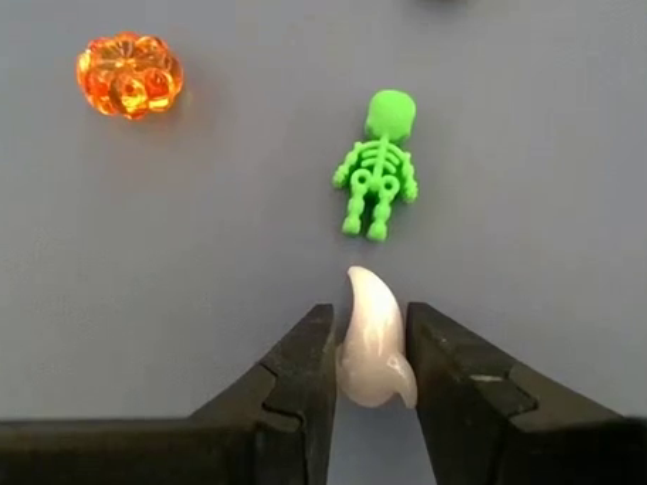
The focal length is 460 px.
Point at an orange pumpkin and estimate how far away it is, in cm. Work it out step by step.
Location: (128, 74)
Edge pixels: (79, 87), (180, 65)
Size in pixels = sqrt((180 - 79)**2 + (87 - 65)**2) = 103 px
Actual size ~ 2.3 cm
Distance from the camera = focal length * actual size / size in pixels = 460 * 2.3 / 103 = 10.3 cm
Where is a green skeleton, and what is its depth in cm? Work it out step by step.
Location: (379, 162)
Edge pixels: (373, 95), (376, 240)
Size in pixels = sqrt((376 - 373)**2 + (240 - 95)**2) = 145 px
Actual size ~ 3.4 cm
Distance from the camera = focal length * actual size / size in pixels = 460 * 3.4 / 145 = 10.8 cm
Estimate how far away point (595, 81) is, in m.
0.118
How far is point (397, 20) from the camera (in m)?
0.121
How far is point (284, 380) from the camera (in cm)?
6.9
